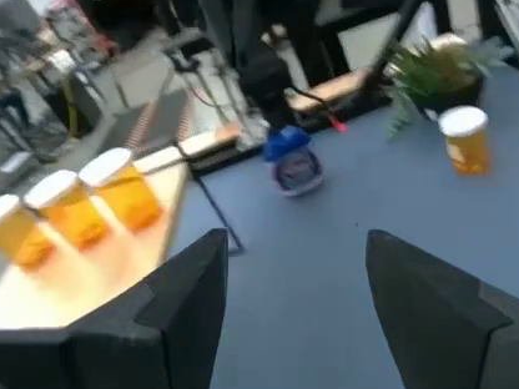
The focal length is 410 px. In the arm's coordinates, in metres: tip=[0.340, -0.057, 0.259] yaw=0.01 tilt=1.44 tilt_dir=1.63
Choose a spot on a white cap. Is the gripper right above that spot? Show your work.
White cap: pixel (464, 120)
Going straight down, the gripper lands: below the picture
Error right in the picture: about 0.165 m
Error up in the picture: about 0.330 m
Picture right, in the arm's axes = (cos(yaw), sin(yaw)) = (cos(0.01), sin(0.01)) = (1.000, 0.010)
Picture up, in the arm's axes = (-sin(yaw), cos(yaw)) = (-0.010, 1.000)
Move = error right * picture right + error up * picture up = 0.165 * (1.000, 0.010) + 0.330 * (-0.010, 1.000) = (0.162, 0.332) m
New position = tip + move = (0.340, -0.057) + (0.162, 0.332) = (0.502, 0.275) m
Distance to move = sqrt(0.162^2 + 0.332^2) = 0.369 m
Lined up (within 0.02 m)? 0.369 >= 0.02, so no
